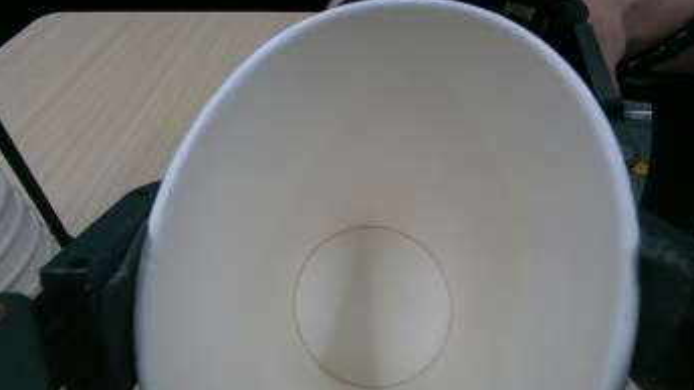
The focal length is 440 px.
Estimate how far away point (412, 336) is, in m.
0.12
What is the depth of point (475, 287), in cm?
10.3
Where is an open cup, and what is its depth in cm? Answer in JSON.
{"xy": [384, 219], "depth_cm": 12.9}
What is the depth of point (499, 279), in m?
0.09
